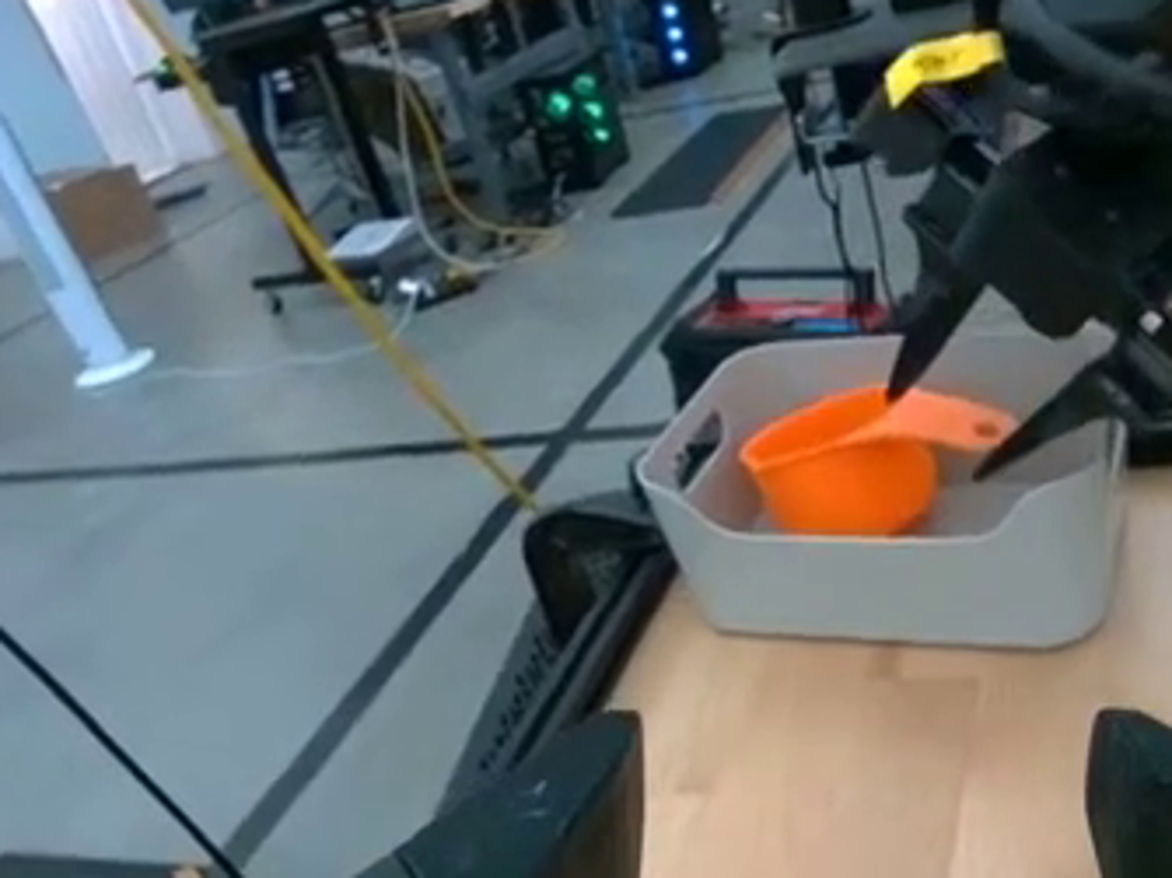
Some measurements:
Q: Guess how far the orange measuring cup near (837, 463) is from the lens.
a. 1868 millimeters b. 251 millimeters c. 490 millimeters d. 957 millimeters
A: c
Q: What's the span of the orange measuring cup near (837, 463) along its longest direction?
a. 103 millimeters b. 54 millimeters
A: a
